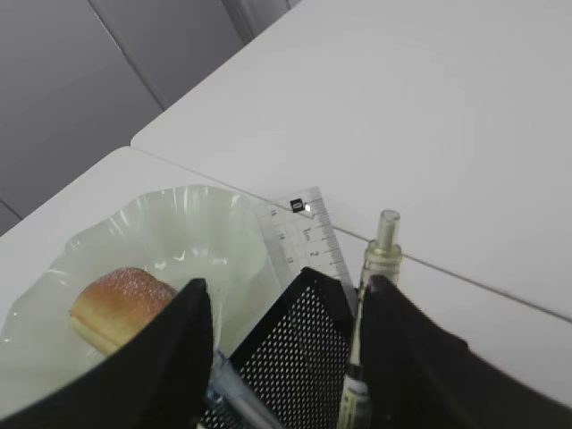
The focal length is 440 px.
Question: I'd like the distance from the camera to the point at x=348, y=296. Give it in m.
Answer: about 0.176m

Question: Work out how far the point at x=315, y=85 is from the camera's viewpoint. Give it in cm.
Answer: about 56.4cm

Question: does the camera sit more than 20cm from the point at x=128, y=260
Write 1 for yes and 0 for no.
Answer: 1

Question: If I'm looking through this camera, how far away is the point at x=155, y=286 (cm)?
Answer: about 30.5cm

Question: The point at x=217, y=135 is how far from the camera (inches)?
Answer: about 22.7in

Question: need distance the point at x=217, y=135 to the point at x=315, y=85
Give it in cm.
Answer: about 14.3cm

